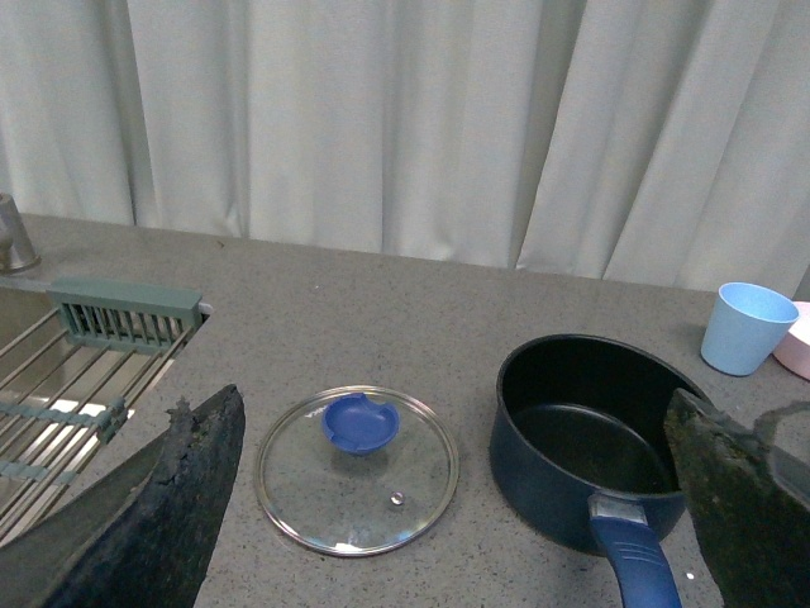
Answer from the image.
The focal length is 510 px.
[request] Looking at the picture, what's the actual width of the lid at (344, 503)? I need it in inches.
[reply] 6.6 in
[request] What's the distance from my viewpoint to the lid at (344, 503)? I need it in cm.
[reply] 38.9 cm
